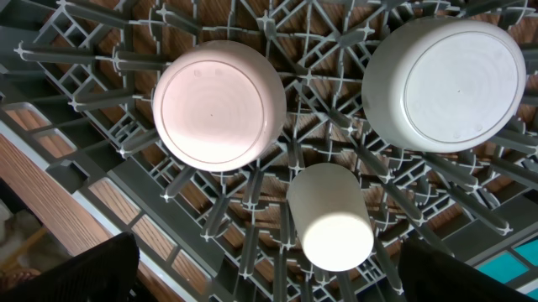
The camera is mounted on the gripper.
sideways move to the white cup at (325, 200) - 1.8 inches to the right
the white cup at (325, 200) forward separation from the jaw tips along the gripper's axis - 4.4 inches
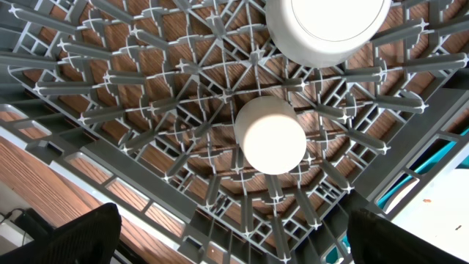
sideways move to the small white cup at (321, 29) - 3.1 inches to the right
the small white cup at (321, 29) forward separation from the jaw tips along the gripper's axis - 6.4 inches
